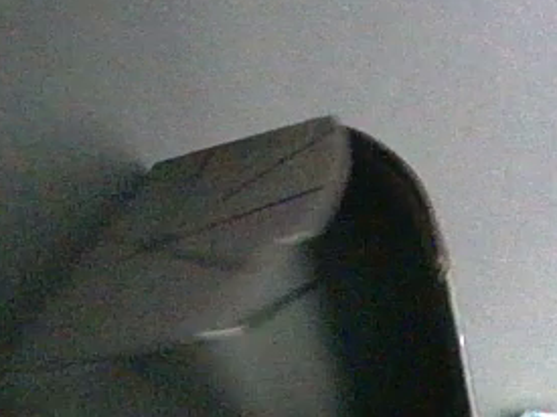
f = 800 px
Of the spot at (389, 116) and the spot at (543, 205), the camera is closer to the spot at (389, 116).
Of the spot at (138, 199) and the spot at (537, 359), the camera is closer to the spot at (138, 199).
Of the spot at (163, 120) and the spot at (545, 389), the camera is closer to the spot at (163, 120).
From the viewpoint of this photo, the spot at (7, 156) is 3.9 inches away.
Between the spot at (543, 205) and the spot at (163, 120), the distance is 7.6 inches.
